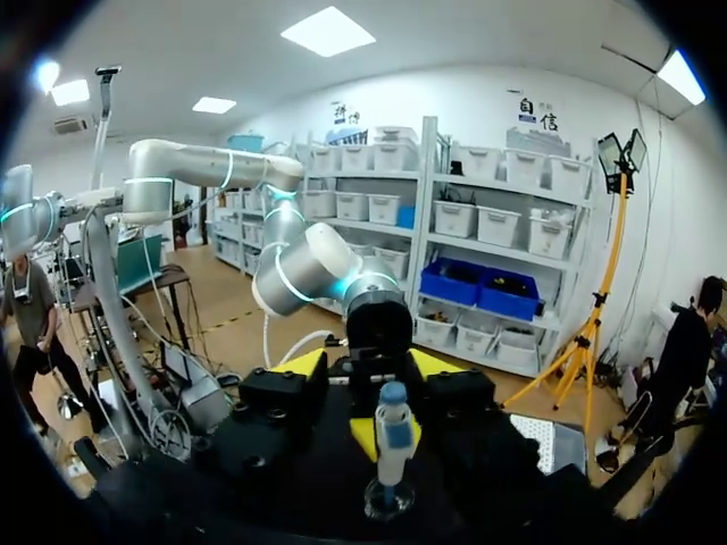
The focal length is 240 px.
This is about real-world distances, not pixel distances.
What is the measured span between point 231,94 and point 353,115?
6.492 feet

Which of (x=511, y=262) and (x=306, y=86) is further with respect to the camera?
(x=306, y=86)

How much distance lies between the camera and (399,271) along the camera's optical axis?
1852 mm

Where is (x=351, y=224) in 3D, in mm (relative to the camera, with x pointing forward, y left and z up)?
(1947, 138, 337)

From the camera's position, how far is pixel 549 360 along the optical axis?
49.59 inches

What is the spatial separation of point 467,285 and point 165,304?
3116mm

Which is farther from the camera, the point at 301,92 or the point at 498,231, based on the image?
the point at 301,92

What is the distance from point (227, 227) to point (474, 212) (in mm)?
3487

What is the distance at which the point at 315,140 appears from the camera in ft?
8.620

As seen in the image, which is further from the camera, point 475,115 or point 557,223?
point 475,115

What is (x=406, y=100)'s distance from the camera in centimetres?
195.0

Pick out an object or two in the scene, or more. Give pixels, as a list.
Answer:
- white-and-blue pipette (394,429)

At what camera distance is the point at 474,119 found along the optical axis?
166.2 centimetres

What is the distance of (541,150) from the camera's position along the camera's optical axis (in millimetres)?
1412

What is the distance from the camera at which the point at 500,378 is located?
147.1cm

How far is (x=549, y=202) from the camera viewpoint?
4.546 feet

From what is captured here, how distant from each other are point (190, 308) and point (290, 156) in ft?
6.386

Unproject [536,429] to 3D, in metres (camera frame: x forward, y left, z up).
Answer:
(0.282, -0.314, -0.307)
